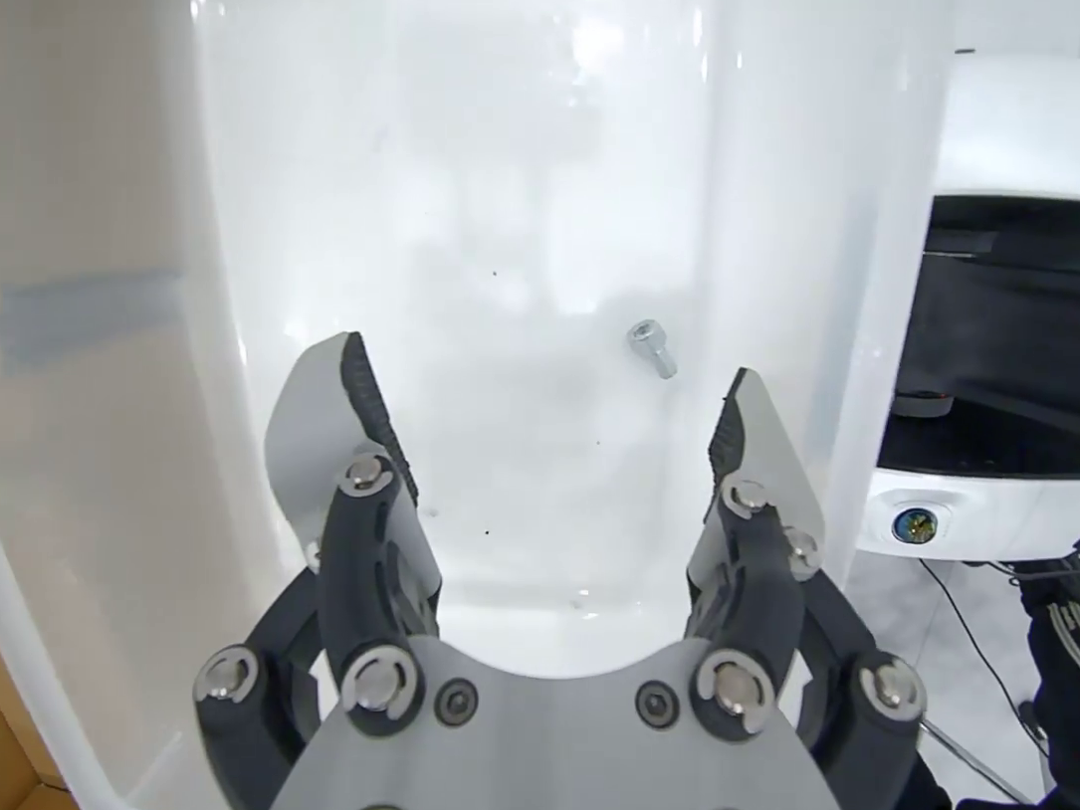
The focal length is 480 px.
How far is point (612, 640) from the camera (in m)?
0.215
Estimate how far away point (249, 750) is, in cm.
6.2
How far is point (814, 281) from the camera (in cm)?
17.0
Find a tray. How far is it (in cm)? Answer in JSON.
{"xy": [791, 134], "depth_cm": 15.5}
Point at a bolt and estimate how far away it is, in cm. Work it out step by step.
Location: (652, 348)
Edges: (639, 323), (667, 379)
Span in the image = √((667 - 639)² + (379 - 323)²) = 63 px
Actual span ≈ 2.4 cm
Depth = focal length · actual span / span in the image = 480 · 2.4 / 63 = 18.3 cm
